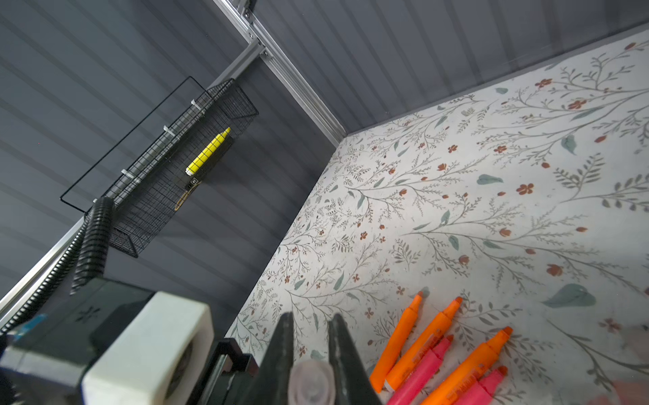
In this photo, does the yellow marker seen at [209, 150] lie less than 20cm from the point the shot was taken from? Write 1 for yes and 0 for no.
0

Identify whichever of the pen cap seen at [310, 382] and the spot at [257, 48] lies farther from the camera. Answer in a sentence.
Looking at the pen cap seen at [310, 382] and the spot at [257, 48], the one further back is the spot at [257, 48].

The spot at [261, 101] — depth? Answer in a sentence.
The z-distance from the camera to the spot at [261, 101] is 68.9cm.

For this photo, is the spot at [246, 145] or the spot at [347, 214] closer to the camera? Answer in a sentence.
Of the spot at [246, 145] and the spot at [347, 214], the one in front from the camera's view is the spot at [347, 214].

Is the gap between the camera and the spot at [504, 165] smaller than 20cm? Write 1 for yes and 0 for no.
0

